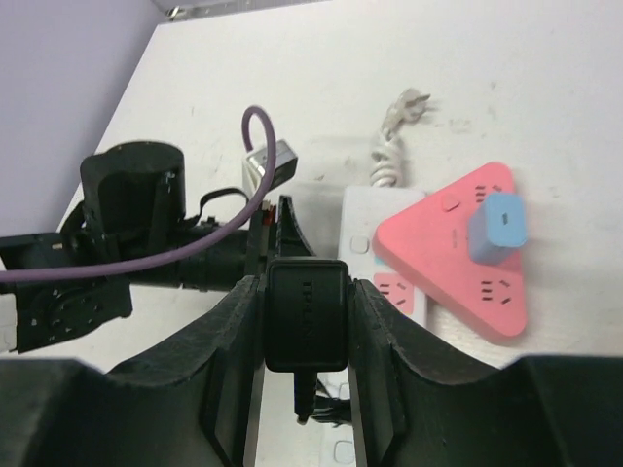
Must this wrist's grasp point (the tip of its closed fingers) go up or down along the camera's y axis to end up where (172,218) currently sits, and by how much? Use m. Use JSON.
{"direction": "up", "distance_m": 0.030}

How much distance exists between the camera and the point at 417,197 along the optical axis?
38.5 cm

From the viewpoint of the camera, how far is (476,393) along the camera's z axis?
0.04 m

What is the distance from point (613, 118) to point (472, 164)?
0.406 ft

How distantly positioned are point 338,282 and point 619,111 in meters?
0.37

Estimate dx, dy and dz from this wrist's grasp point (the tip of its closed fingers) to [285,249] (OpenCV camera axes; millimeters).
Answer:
(-19, -5, 202)

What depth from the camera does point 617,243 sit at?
0.33 m

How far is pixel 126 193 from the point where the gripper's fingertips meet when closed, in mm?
201

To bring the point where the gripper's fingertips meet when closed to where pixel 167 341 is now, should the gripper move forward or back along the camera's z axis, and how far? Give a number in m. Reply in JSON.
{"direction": "back", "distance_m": 0.060}

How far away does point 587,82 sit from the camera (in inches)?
15.36

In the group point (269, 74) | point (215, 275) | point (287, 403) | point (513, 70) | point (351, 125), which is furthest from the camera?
point (269, 74)

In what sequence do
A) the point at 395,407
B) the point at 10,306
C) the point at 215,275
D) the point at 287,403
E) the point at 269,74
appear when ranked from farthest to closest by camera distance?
the point at 269,74, the point at 287,403, the point at 215,275, the point at 10,306, the point at 395,407

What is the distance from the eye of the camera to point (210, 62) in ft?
2.19

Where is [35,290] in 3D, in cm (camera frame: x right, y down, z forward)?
(-18.0, 3.7, 27.4)

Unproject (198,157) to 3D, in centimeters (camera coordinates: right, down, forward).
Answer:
(-16.0, -10.8, 59.5)

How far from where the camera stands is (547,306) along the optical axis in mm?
338

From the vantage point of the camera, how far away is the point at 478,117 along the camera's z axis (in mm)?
427

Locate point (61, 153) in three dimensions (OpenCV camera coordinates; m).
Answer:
(-0.414, -0.133, 0.697)

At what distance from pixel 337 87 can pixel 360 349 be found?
0.47 metres

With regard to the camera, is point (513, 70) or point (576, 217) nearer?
point (576, 217)

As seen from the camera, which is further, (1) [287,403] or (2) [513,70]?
(2) [513,70]

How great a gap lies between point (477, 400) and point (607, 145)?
1.347 feet

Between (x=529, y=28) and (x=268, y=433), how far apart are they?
48.9 centimetres

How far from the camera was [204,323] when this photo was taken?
98mm

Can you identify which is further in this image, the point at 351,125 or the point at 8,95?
the point at 8,95

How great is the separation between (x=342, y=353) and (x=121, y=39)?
812 millimetres

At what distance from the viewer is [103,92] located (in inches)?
29.17
